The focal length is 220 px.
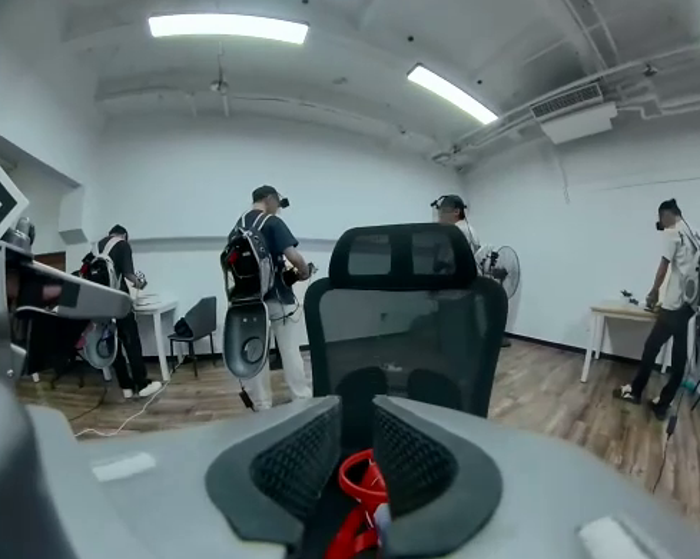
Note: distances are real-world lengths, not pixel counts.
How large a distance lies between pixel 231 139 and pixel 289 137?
0.75m

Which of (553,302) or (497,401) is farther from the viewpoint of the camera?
(553,302)

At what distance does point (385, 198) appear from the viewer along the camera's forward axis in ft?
10.31

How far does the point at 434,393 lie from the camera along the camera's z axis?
1.474ft

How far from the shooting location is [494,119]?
75.41 inches

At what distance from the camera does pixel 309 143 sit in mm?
2664

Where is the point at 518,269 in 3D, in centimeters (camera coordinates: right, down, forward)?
(255.5, -17.8, 278.2)

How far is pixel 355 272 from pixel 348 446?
1.478ft

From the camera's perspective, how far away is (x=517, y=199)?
281.9 cm

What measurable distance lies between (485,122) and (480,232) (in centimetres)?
196.7

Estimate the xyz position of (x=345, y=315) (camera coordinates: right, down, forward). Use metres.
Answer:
(-0.012, 0.095, 0.569)

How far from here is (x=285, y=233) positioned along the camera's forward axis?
1.32 m

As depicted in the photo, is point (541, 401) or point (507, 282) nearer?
point (541, 401)

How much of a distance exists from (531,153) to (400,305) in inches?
151.94

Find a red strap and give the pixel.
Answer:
(357, 481)

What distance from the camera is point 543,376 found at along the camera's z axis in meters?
1.66

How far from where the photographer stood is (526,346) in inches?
99.24

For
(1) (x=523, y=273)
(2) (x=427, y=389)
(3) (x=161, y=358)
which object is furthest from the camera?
(1) (x=523, y=273)
